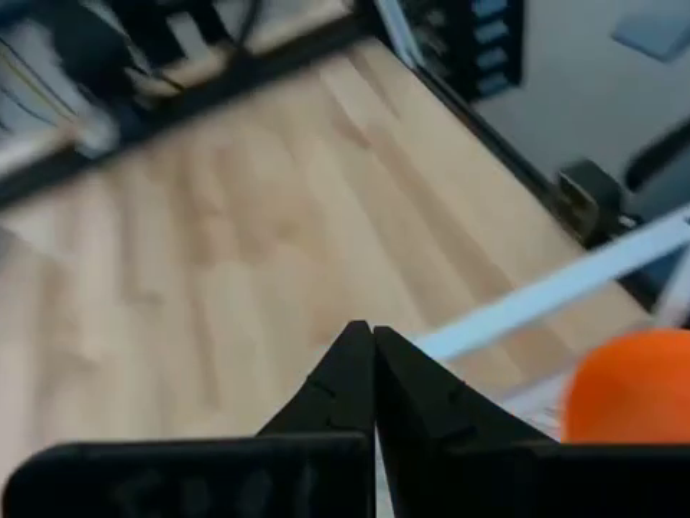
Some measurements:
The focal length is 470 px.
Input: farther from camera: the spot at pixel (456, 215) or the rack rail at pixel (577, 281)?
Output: Measured from the camera, the farther of the spot at pixel (456, 215) and the rack rail at pixel (577, 281) is the spot at pixel (456, 215).
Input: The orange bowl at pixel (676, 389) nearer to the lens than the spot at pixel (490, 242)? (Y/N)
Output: Y
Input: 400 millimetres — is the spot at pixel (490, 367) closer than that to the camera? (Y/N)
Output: Y
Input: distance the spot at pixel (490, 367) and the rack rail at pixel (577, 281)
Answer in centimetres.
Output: The distance of the spot at pixel (490, 367) from the rack rail at pixel (577, 281) is about 14.2 centimetres.
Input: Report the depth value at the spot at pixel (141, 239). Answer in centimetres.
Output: Measured from the camera, the spot at pixel (141, 239) is 50.0 centimetres away.
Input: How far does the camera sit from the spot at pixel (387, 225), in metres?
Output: From the lens, the spot at pixel (387, 225) is about 0.427 metres away.
